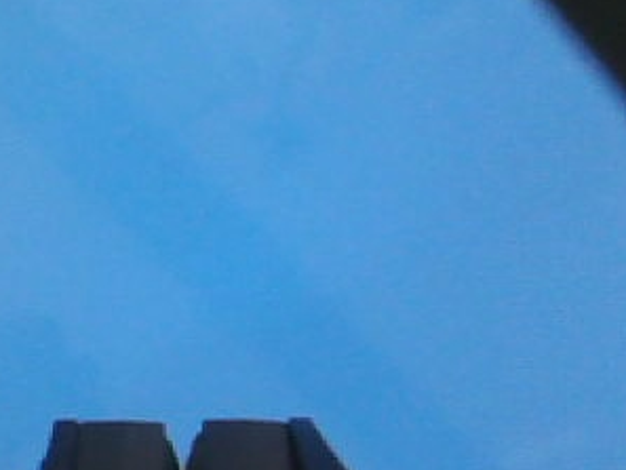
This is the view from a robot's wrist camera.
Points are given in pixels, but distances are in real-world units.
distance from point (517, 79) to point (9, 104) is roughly 0.110 m
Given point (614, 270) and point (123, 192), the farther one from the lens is point (614, 270).
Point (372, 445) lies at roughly 0.233 m from the camera.
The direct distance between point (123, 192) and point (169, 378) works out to 0.040 m.
